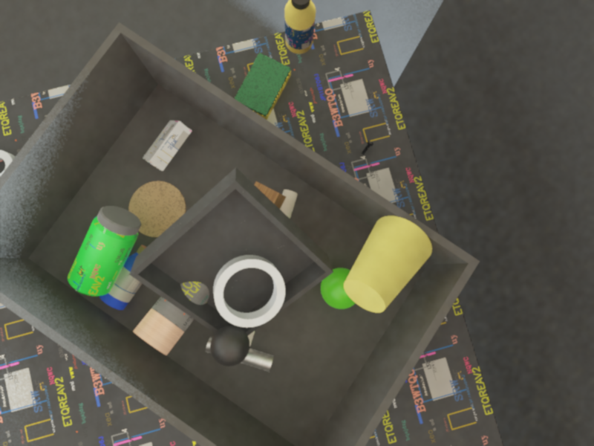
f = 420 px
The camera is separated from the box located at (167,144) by 26.5 in.
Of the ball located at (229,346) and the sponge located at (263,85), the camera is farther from the sponge.
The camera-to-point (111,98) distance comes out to 25.9 in.
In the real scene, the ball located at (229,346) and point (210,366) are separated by 6.1 in, point to point.
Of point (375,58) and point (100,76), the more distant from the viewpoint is point (375,58).
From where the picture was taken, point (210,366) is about 27.7 in away.
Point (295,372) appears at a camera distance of 27.7 in.
